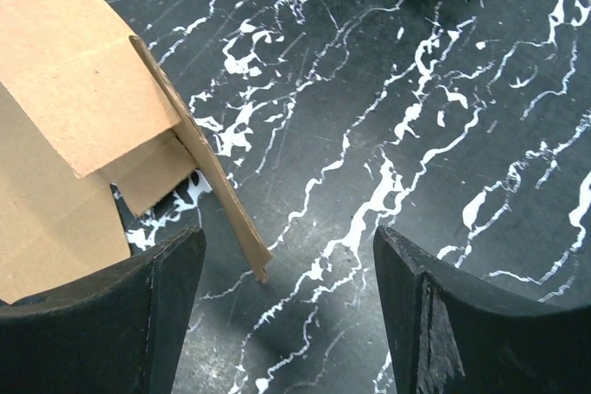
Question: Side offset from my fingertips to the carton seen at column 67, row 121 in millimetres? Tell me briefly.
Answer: 80mm left, approximately.

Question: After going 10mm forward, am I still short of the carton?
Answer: Yes

